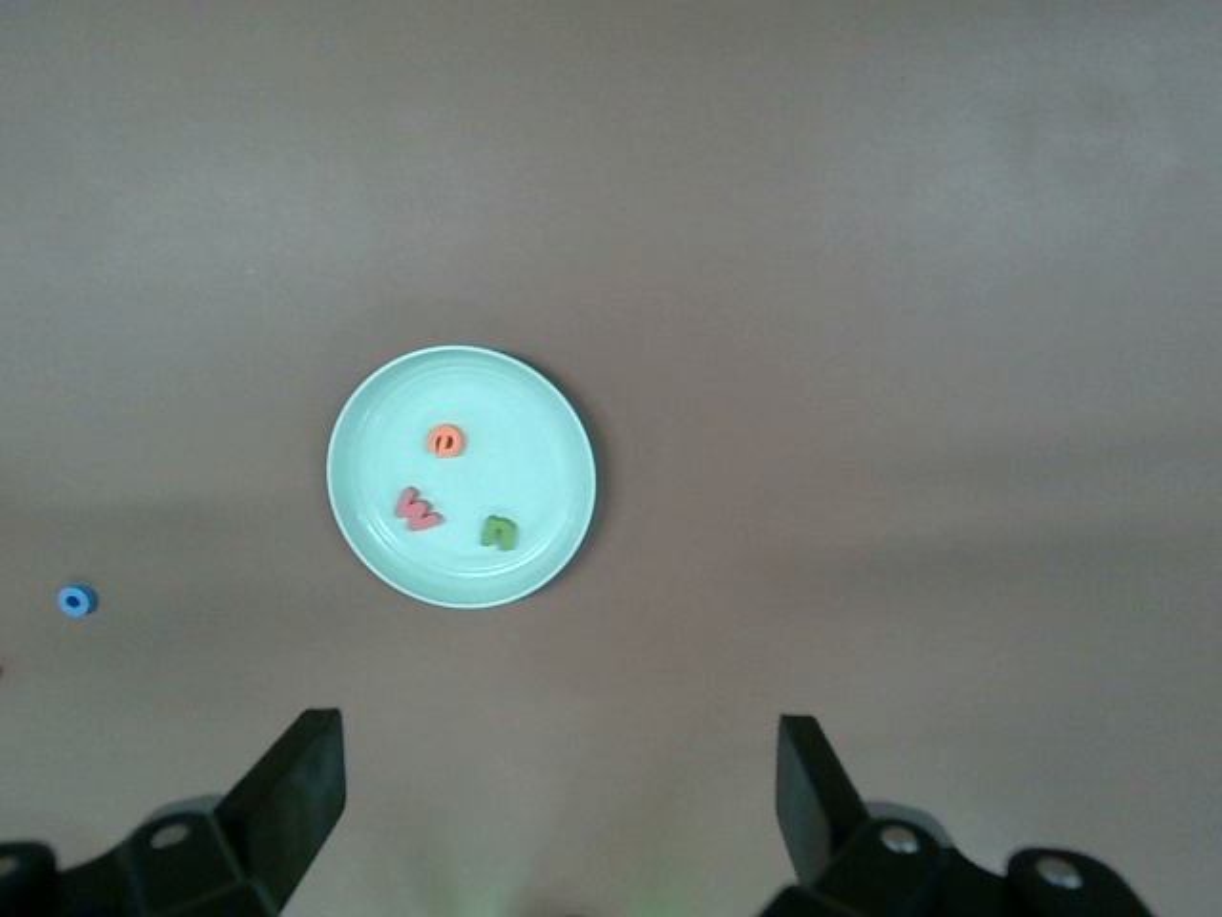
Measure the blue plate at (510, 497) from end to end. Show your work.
True size ~ 19.8 cm
Opposite edges: (327, 476), (594, 476)
Size in the image = 594 - 327 = 267 px
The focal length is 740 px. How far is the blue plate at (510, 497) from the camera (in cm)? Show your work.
Distance = focal length * true size / size in the image = 740 * 19.8 / 267 = 54.9 cm
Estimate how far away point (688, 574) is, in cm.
57.3
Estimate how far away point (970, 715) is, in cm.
59.1
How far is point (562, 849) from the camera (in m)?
0.63
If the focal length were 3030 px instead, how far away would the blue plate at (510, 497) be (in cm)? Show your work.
Distance = focal length * true size / size in the image = 3030 * 19.8 / 267 = 224.7 cm
